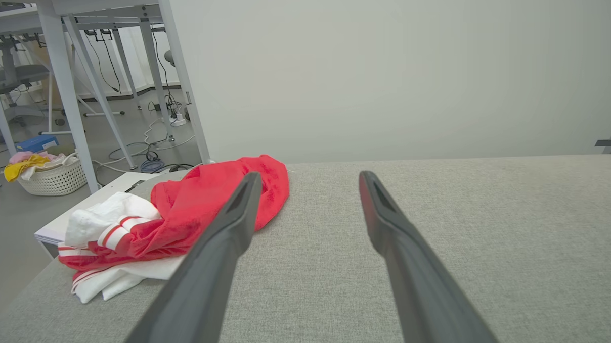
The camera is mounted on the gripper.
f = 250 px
**Question:** At what distance from the camera does the garment located at (193, 212) appear in centimeters? Just the number.
**Answer:** 24.8

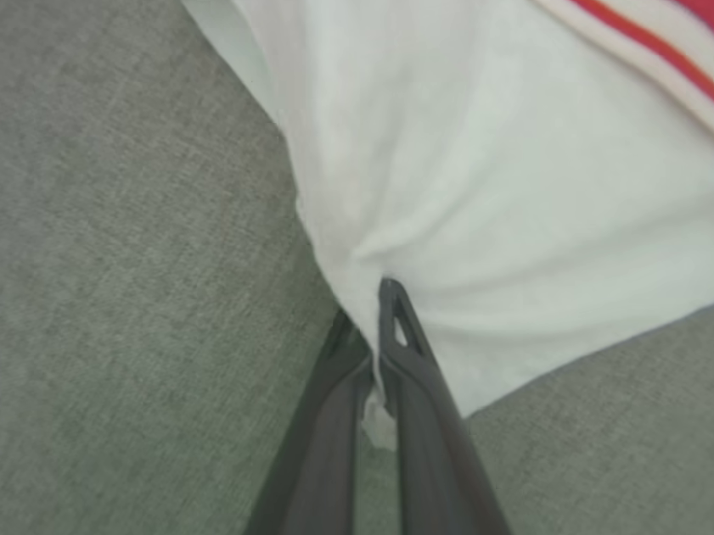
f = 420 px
**Question:** At what distance from the camera does the white sleeve located at (496, 185) appear in centimeters? Just the number.
**Answer:** 9.7

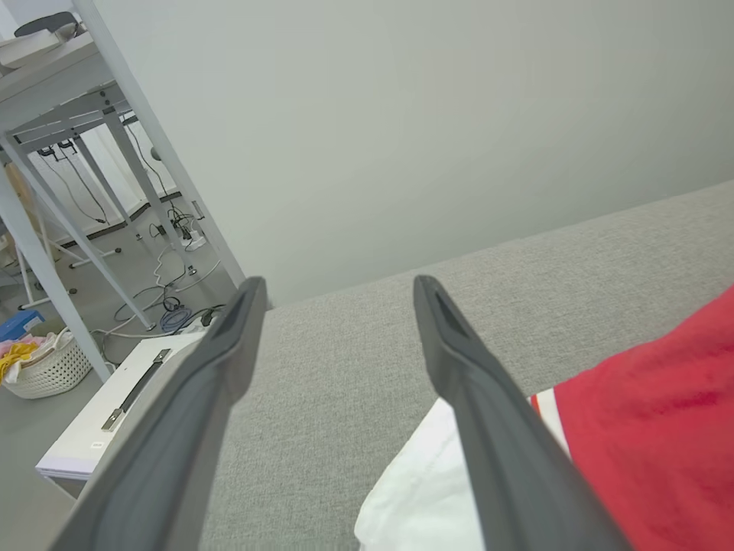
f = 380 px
**Question:** At what distance from the camera does the garment located at (676, 428) appear in centimeters? Just the number.
**Answer:** 20.0

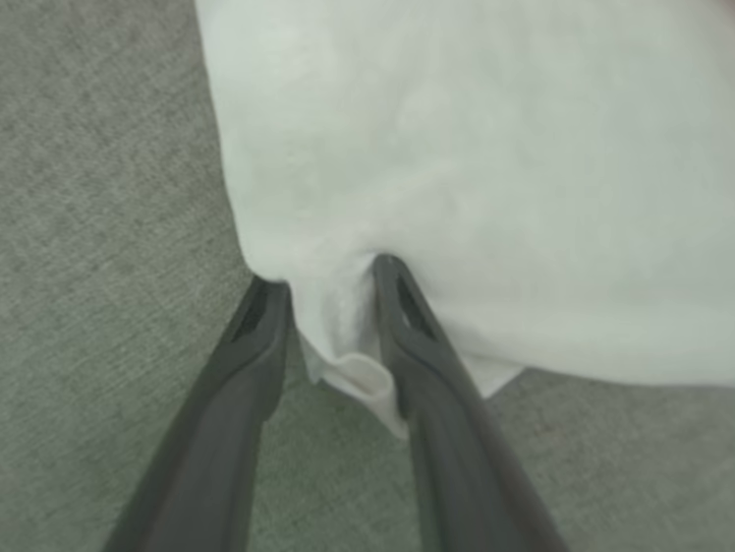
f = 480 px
**Question:** At what distance from the camera does the point at (165, 128) appear in centimeters? Just the number.
**Answer:** 8.6

